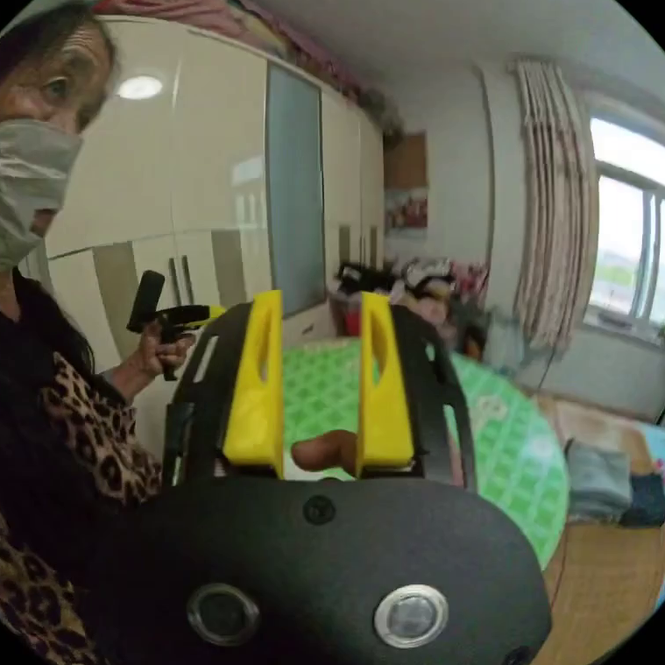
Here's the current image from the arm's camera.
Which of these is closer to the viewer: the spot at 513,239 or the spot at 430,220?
That's the spot at 513,239.
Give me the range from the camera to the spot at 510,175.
Roughly 1.50 m from the viewpoint.
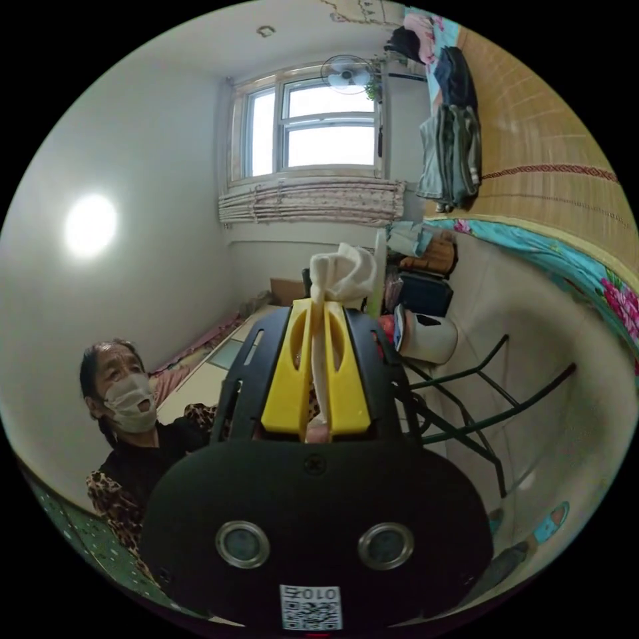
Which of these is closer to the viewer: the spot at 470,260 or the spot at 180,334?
That's the spot at 470,260.
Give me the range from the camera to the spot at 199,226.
Roughly 2.13 m from the viewpoint.
